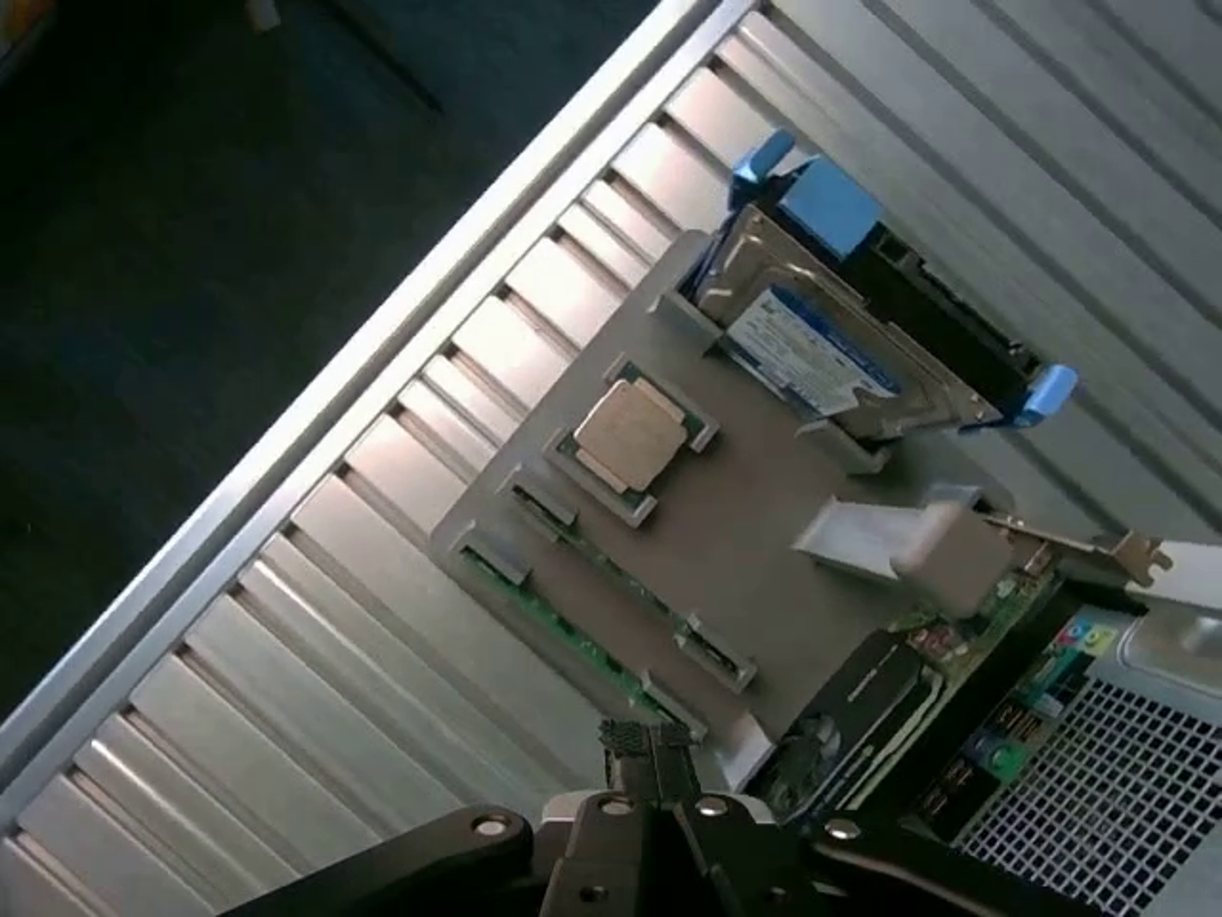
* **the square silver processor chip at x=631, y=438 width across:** 1.7 inches
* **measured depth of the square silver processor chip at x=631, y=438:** 14.0 inches
